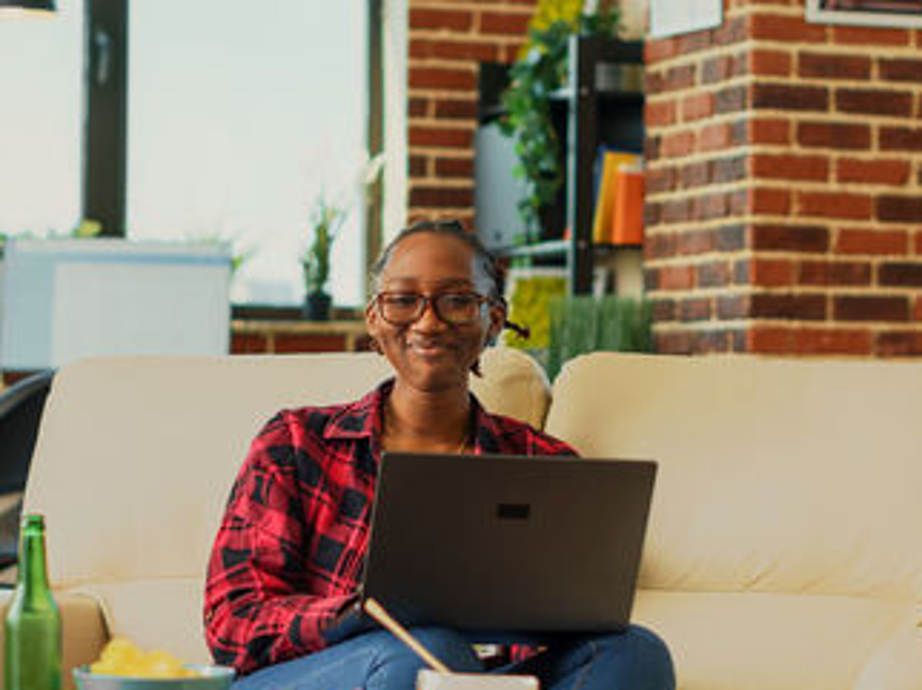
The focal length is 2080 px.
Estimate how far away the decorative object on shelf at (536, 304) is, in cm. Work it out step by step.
Endpoints: (536, 268), (536, 351)
True size ~ 20.4 cm
Size in the image = 351 - 268 = 83 px
Depth = focal length * true size / size in the image = 2080 * 20.4 / 83 = 511.2 cm
